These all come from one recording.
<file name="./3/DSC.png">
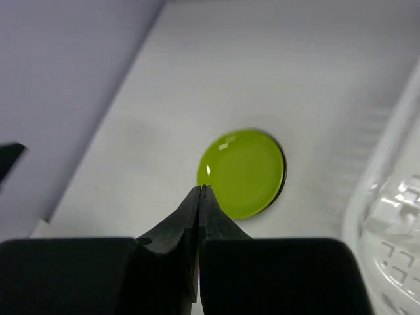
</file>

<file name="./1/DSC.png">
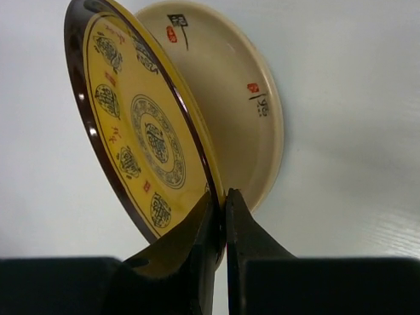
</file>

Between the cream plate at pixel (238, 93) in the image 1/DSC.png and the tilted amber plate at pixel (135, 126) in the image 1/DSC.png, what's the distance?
about 0.060m
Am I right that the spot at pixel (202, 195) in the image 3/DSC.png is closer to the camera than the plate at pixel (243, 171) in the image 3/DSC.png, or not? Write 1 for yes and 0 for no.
1
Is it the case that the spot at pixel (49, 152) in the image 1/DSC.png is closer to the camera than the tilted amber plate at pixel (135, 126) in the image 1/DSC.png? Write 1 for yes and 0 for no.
0
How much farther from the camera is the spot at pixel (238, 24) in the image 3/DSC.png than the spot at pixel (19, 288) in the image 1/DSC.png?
0.575m
